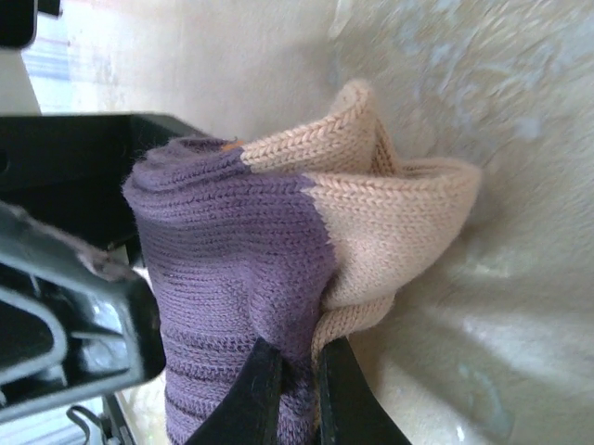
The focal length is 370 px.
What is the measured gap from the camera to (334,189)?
0.062 meters

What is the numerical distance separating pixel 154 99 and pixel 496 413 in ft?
0.743

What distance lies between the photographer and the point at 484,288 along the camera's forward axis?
0.076 meters

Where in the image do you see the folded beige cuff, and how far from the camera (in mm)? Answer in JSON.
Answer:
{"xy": [399, 222], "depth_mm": 61}

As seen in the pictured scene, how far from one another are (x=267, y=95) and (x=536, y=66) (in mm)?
86

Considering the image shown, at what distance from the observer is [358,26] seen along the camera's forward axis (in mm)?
96

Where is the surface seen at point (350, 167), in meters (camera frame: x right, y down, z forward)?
(0.010, -0.010, 0.067)

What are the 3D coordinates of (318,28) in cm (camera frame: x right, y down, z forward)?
(0.7, -5.7, 10.7)

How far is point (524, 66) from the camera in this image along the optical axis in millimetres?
67

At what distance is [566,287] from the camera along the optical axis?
6.5 cm

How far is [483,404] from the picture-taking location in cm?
7.9

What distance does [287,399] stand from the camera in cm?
8.1

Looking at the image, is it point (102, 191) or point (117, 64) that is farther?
point (117, 64)

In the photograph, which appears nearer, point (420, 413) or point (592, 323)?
point (592, 323)

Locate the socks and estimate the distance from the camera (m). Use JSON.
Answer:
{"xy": [241, 260], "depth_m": 0.075}

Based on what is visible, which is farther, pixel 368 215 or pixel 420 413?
pixel 420 413

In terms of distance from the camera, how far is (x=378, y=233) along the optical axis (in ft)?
0.209

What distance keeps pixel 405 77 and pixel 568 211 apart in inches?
1.78
